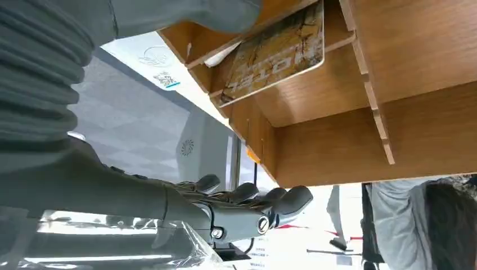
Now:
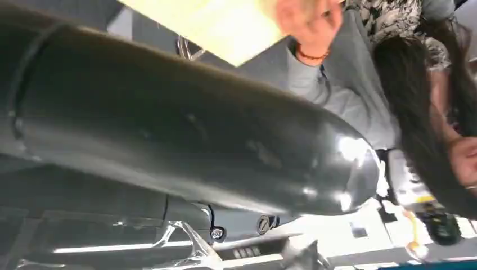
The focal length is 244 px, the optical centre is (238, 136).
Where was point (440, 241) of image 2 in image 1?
out of view
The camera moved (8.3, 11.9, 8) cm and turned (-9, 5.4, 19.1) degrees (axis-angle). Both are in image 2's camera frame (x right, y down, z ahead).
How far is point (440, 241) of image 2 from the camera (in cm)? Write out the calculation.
In image 1: out of view, so can't triangulate
Depth ~ 147.9 cm
